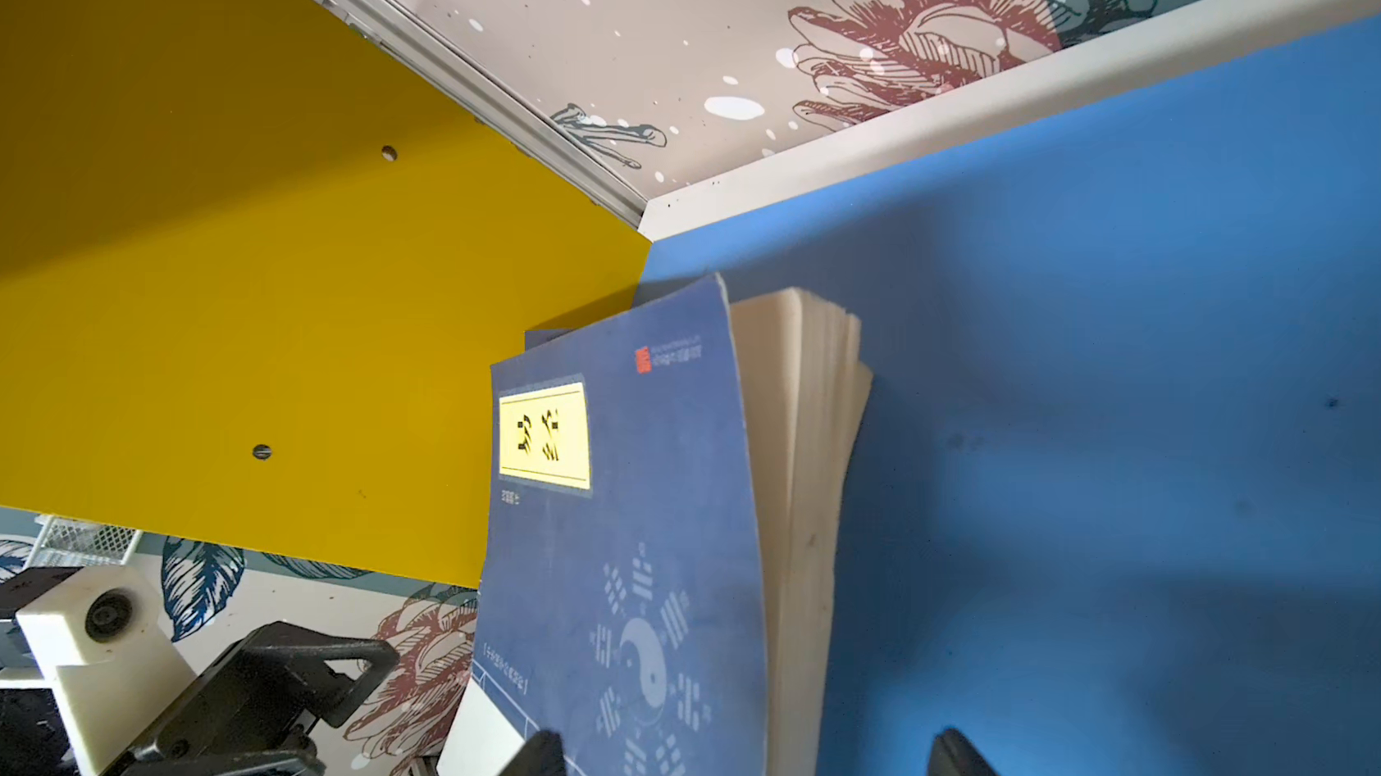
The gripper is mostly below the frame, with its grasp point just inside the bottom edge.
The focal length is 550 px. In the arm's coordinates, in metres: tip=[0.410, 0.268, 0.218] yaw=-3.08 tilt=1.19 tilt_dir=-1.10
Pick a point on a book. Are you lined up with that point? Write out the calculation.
Book: pixel (680, 416)
Going straight down, the gripper lands at: (913, 767)
Offset right in the picture ≈ -0.018 m
Offset up in the picture ≈ 0.072 m
Picture right, in the arm's axes = (cos(yaw), sin(yaw)) = (cos(-3.08), sin(-3.08)) = (-0.998, -0.062)
Picture up, in the arm's axes = (-sin(yaw), cos(yaw)) = (0.062, -0.998)
Move = offset right * picture right + offset up * picture up = -0.018 * (-0.998, -0.062) + 0.072 * (0.062, -0.998) = (0.022, -0.071) m
Goal = tip + move = (0.410, 0.268) + (0.022, -0.071) = (0.432, 0.197) m
Length of the move = sqrt(0.022^2 + (-0.071)^2) = 0.074 m
Lined up (within 0.02 m)? 0.074 >= 0.02, so no
